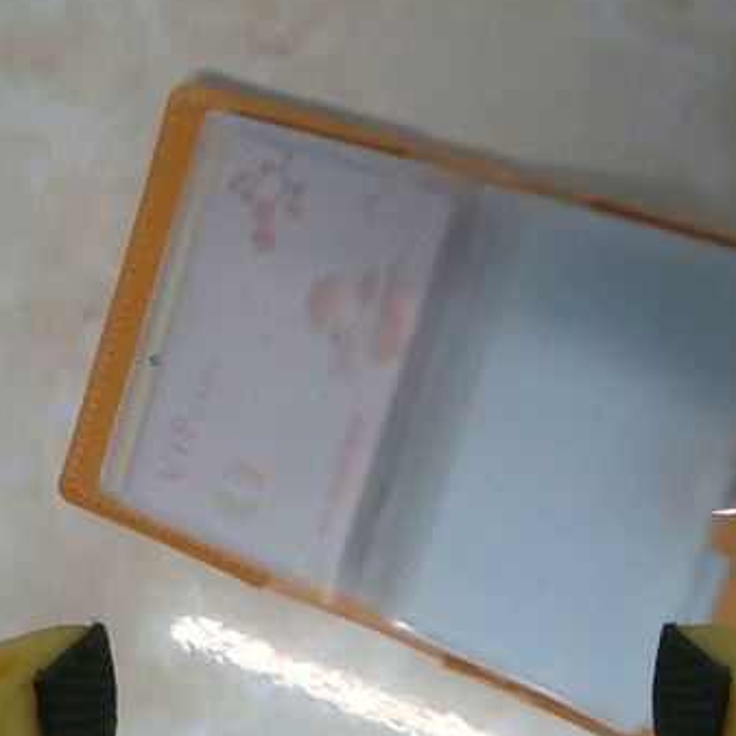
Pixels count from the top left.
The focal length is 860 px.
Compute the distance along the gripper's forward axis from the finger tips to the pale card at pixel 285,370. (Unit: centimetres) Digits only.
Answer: 9.8
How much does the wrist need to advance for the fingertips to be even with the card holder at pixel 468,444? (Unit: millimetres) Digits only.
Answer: 79
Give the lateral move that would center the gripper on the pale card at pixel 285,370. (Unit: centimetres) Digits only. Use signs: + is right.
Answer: -2.1
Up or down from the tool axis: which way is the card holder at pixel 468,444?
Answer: down
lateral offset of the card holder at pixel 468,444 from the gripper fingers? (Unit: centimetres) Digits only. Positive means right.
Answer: 1.8
